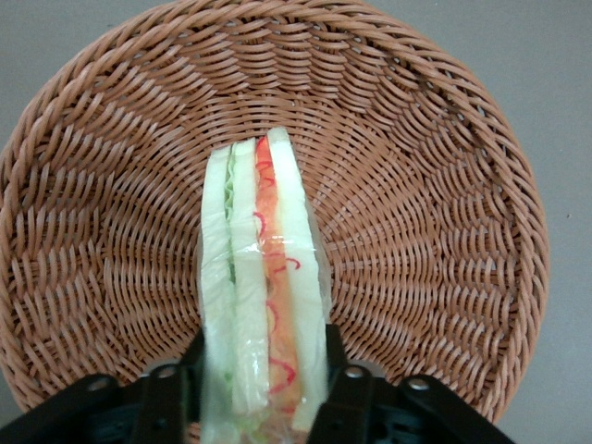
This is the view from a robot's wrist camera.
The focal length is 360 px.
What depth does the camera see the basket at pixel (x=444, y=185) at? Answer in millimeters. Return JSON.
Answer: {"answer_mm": 214}
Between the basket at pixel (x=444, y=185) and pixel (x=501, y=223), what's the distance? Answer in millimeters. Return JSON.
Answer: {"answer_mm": 38}
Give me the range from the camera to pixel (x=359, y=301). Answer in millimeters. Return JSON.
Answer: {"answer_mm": 230}
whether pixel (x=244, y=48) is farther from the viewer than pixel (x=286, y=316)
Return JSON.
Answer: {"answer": true}
